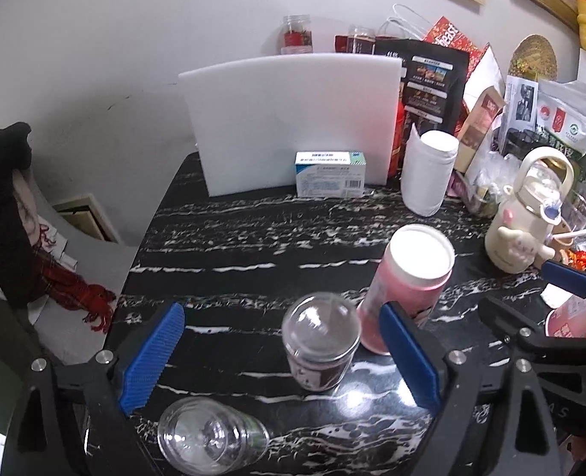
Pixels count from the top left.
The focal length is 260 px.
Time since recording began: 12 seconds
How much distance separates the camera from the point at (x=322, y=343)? Approx. 7.1 inches.
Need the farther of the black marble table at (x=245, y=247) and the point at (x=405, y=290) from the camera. The black marble table.
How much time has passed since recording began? 12 seconds
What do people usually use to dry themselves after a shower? A towel
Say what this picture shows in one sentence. A robot gripper with blue pads reaches over a black marble-patterned table holding clear and pink containers, with a white panel and assorted packages at the back.
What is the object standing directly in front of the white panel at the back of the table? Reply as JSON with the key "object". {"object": "small white and blue box"}
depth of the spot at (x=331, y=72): Approx. 13.6 inches.
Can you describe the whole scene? A black table with white marble-like veins stands against a pale wall, with a white panel propped up at the back. Clear and pink containers are near the middle and front, while bags, packages and a cream-coloured pitcher-like item crowd the right side. Black gripper parts with blue pads come in from the bottom and right, and dark and red fabric is visible at the left.
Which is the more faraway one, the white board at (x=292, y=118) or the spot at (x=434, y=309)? The white board at (x=292, y=118).
